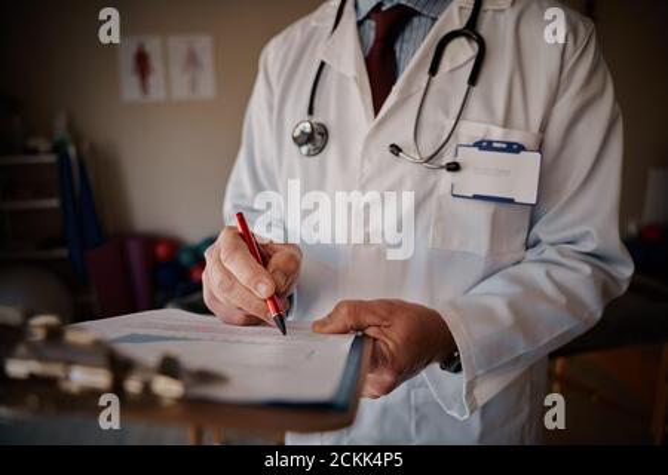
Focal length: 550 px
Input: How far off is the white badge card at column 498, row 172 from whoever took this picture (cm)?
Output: 63.1
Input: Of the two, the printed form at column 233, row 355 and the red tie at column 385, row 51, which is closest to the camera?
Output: printed form
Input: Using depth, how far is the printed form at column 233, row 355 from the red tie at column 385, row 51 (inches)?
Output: 18.1
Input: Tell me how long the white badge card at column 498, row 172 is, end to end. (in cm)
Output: 9.7
